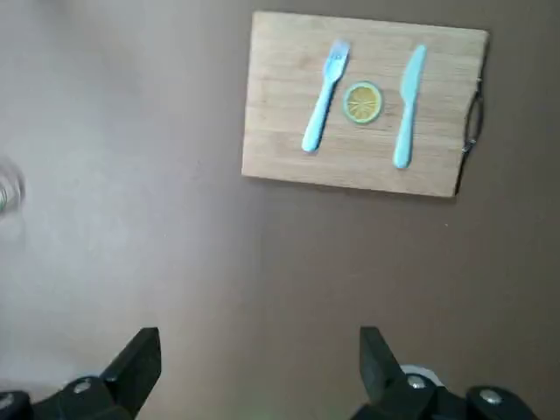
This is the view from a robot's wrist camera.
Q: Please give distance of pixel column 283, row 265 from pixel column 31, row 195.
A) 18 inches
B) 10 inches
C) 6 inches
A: A
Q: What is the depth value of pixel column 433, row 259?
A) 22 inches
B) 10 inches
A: A
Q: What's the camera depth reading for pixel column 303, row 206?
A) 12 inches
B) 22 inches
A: B
